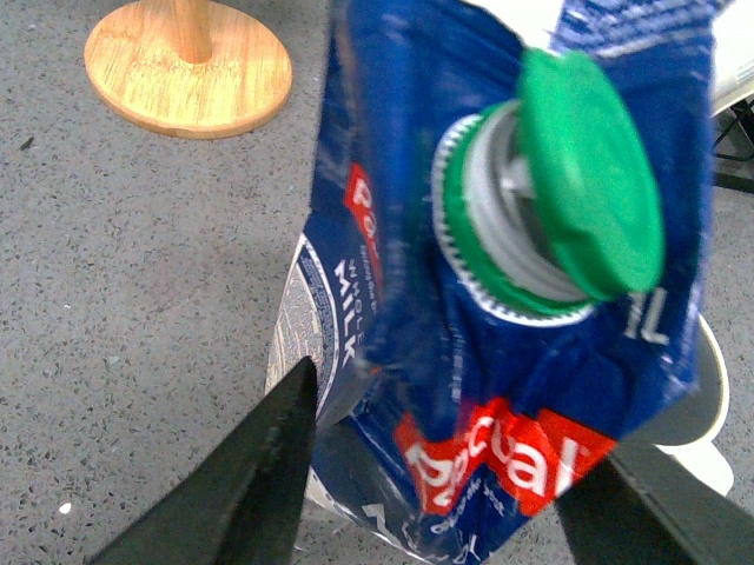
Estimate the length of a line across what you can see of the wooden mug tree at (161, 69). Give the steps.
True size: about 12.7 cm
Endpoints: (86, 69), (290, 69)
Size in the image = 290 - 86 = 204 px
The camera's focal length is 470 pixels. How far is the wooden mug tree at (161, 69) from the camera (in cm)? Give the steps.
Distance = focal length * true size / size in the image = 470 * 12.7 / 204 = 29.3 cm
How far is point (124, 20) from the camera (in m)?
0.31
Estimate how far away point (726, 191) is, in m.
0.41
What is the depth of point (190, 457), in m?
0.20
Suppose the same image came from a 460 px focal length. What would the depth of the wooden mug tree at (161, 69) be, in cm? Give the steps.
Distance = focal length * true size / size in the image = 460 * 12.7 / 204 = 28.6 cm
